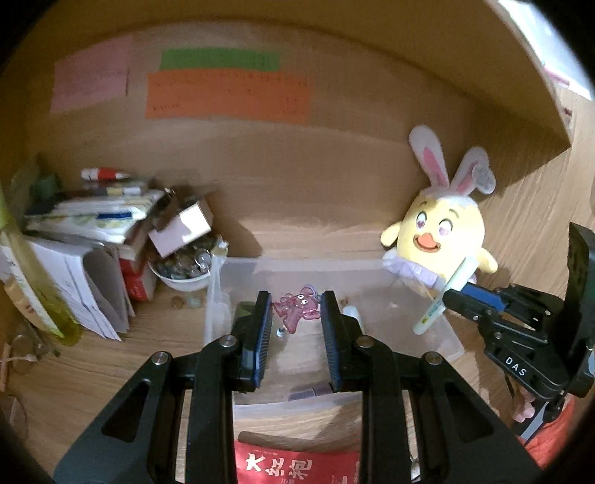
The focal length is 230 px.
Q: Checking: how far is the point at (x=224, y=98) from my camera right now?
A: The z-distance from the camera to the point at (x=224, y=98) is 8.9 inches.
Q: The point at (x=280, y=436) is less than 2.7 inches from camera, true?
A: Nope
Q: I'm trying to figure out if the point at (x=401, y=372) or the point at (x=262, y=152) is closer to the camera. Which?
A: Looking at the point at (x=401, y=372) and the point at (x=262, y=152), what sits nearer the lens is the point at (x=401, y=372).
